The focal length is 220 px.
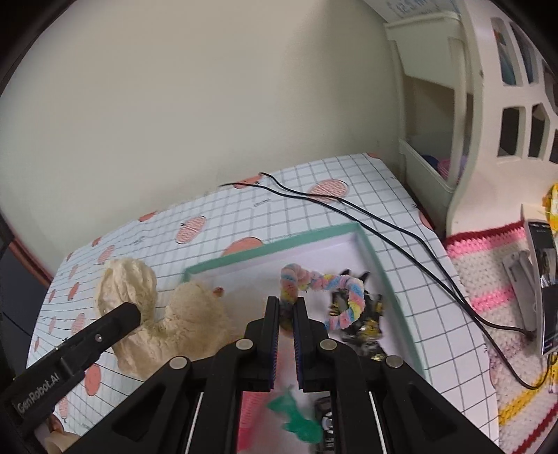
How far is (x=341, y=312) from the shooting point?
0.579 ft

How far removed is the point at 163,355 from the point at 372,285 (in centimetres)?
20.7

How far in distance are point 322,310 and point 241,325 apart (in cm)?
9.0

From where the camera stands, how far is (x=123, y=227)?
49.8 centimetres

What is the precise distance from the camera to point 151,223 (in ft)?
1.492

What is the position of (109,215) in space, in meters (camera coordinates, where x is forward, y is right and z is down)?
(0.538, -0.580, -0.102)

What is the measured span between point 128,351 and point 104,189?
2.010 feet

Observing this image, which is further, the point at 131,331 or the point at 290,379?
the point at 290,379

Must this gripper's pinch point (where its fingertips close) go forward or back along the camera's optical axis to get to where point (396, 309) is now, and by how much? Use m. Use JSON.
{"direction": "forward", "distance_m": 0.039}

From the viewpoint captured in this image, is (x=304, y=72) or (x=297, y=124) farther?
(x=297, y=124)

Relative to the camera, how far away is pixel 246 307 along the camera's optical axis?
0.779ft

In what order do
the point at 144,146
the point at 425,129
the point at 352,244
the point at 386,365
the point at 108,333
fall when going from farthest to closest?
the point at 144,146, the point at 425,129, the point at 352,244, the point at 108,333, the point at 386,365

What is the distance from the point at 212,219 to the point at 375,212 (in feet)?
0.919

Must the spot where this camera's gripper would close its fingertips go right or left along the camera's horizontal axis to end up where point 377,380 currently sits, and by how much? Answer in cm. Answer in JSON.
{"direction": "right", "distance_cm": 3.4}

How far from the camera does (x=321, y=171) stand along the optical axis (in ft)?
1.275

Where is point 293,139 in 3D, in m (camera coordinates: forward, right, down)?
(0.426, 0.022, -0.233)

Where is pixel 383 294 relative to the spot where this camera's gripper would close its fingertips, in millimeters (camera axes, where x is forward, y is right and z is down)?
(65, 99, 12)

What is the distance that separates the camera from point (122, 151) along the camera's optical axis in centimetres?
40.2

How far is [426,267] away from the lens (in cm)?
20.7

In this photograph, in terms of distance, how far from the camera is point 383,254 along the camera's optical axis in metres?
0.237

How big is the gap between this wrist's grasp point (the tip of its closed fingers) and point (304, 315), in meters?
0.029

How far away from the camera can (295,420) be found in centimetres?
13.3

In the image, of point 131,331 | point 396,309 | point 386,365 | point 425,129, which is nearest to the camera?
point 386,365

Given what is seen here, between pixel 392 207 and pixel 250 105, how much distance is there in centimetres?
33.6

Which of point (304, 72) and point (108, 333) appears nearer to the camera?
point (108, 333)

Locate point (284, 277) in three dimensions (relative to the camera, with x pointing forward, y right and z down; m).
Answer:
(0.123, 0.001, 0.018)

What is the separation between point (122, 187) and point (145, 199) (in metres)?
0.090
